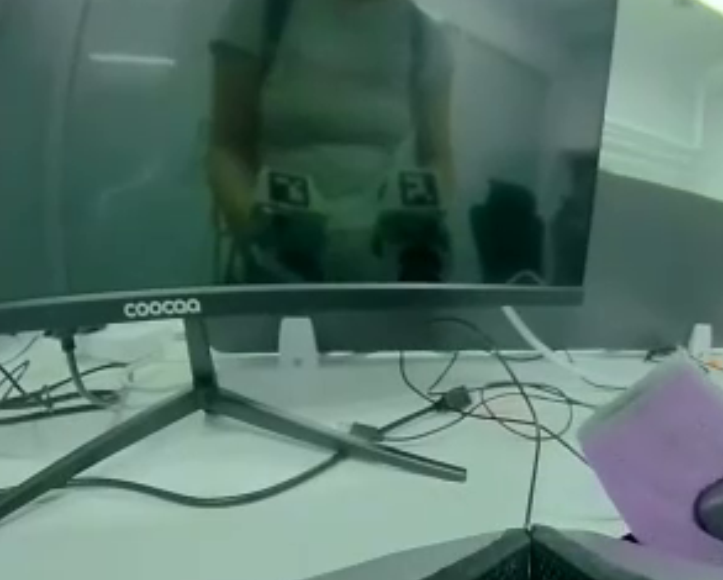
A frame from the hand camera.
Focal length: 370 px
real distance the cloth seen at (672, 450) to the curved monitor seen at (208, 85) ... 288 mm
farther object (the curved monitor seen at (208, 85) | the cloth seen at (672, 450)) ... the curved monitor
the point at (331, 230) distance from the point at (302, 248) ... 20 mm
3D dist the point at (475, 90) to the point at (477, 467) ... 259 mm
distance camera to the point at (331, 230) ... 240 mm
